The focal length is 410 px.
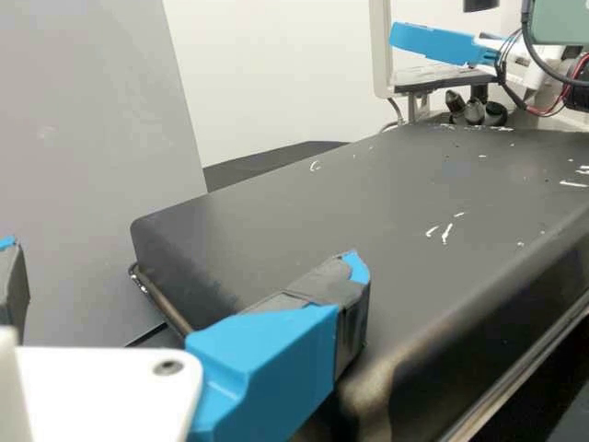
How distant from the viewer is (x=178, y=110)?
379mm

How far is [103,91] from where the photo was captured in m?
0.335

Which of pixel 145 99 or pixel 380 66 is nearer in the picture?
pixel 145 99

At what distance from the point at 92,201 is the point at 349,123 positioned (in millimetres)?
992

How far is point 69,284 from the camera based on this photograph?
13.46 inches

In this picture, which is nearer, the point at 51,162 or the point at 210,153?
the point at 51,162

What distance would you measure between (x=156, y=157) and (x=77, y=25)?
114mm

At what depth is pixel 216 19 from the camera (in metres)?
1.075

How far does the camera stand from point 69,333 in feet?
1.141

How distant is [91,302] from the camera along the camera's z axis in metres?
0.355

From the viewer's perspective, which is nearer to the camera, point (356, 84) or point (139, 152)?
point (139, 152)

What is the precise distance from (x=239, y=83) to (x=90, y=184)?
874 millimetres

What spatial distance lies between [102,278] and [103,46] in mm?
190

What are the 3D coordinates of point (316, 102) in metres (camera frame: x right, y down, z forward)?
(0.072, -0.359, 1.242)

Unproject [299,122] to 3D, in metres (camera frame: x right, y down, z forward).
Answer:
(0.023, -0.302, 1.258)

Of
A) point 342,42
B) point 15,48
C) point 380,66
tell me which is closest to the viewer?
point 15,48

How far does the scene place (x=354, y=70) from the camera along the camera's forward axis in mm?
1168

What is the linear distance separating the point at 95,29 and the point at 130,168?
11.0cm

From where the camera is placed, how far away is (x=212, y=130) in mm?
1140

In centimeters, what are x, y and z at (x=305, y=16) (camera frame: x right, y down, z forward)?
(3.6, -57.2, 115.8)

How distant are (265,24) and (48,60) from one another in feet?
3.052

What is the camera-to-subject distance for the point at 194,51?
1.062 m

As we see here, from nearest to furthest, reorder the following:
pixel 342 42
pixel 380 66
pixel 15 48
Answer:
pixel 15 48 < pixel 380 66 < pixel 342 42
